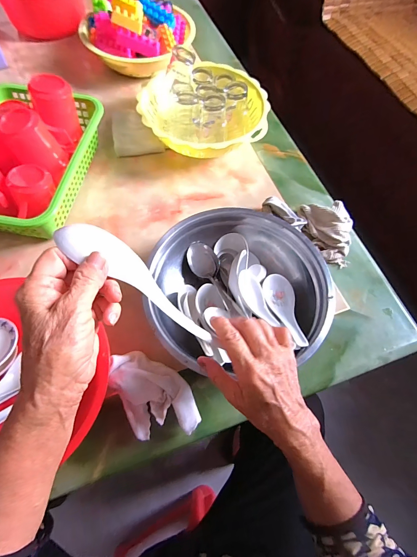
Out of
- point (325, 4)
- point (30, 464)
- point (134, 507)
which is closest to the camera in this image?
point (30, 464)

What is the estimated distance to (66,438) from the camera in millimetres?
213

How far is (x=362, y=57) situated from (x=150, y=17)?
62.7cm

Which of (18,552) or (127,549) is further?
(127,549)

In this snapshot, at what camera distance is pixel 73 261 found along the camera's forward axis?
0.763 feet

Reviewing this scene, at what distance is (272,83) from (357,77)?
0.396 m

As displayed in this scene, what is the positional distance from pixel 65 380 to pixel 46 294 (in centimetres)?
6.5

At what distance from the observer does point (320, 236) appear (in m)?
0.505

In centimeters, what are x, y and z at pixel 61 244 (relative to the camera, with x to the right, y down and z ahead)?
(-12.0, -2.6, 23.2)

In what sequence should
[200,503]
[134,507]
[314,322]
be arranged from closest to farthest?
[314,322], [200,503], [134,507]

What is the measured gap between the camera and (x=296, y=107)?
1181 millimetres

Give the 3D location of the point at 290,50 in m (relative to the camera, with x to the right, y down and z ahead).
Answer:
(0.296, -0.808, 1.126)

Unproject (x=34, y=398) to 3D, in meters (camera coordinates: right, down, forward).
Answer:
(-0.116, 0.081, 0.179)

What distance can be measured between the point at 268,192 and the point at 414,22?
93.1 cm

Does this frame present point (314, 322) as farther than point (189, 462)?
No

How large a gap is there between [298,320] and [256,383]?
0.600 feet

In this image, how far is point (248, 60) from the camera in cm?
129.7

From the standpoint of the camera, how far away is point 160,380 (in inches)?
14.26

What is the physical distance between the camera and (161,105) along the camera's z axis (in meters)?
0.625

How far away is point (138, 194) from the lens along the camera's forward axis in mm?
552

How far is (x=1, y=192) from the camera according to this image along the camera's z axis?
1.442ft

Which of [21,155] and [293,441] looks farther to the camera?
[21,155]

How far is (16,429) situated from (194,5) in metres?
1.143
